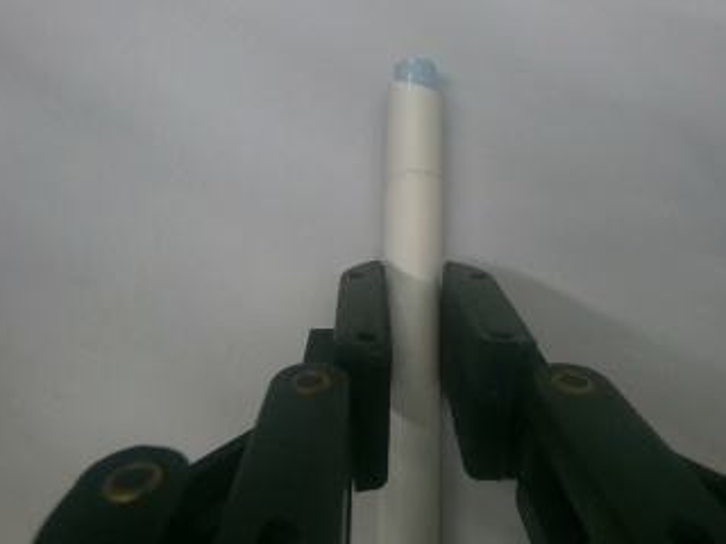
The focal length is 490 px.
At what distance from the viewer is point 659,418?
0.098 m

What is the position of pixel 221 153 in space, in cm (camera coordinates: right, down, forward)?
(-3.9, -3.3, 13.5)

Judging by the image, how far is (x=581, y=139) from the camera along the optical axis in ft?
0.365

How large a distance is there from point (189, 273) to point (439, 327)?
0.239 ft

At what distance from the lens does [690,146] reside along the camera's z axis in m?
0.105

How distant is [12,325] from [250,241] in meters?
0.078

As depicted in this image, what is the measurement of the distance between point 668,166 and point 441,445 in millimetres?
77

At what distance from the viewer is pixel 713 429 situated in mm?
95

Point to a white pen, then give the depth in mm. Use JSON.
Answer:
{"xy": [414, 171], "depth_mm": 104}

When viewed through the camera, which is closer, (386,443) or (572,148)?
(386,443)

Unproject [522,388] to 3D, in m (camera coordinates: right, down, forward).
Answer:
(0.023, 0.017, 0.070)

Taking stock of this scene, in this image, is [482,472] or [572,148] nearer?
[482,472]

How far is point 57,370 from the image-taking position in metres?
0.136

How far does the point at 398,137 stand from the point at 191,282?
66mm

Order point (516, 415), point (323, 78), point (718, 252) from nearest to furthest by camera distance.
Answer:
1. point (516, 415)
2. point (718, 252)
3. point (323, 78)

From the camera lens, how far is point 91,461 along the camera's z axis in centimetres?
12.9

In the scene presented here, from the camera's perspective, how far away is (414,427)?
0.285ft

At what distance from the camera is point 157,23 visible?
0.486 feet
